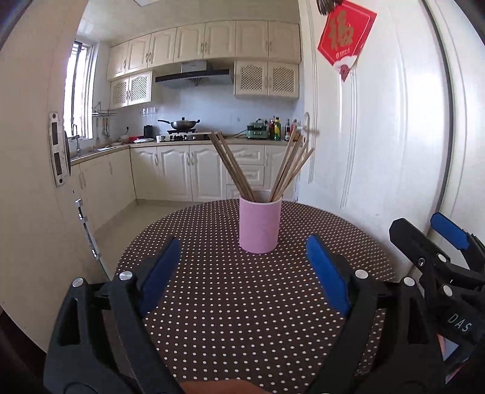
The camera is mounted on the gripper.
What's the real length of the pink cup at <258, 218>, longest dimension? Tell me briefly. It measures roughly 12.5 cm.
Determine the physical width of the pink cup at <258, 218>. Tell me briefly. Approximately 7.4 cm.
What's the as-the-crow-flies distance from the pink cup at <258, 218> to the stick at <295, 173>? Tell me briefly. It's about 10.7 cm.
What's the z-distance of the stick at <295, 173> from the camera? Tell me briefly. Roughly 33.9 cm from the viewpoint.
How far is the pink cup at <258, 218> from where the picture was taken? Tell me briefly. Roughly 32.6 cm.
